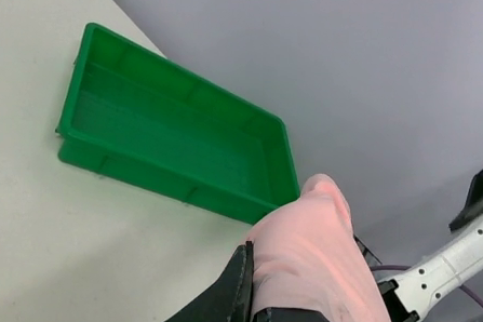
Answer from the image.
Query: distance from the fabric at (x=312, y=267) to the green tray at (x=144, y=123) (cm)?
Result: ~57.8 cm
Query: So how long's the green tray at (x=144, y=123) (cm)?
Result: That's around 37.1 cm.
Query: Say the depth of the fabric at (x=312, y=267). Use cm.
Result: 13.6 cm from the camera.
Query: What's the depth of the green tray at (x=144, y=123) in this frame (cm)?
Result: Approximately 65.1 cm.
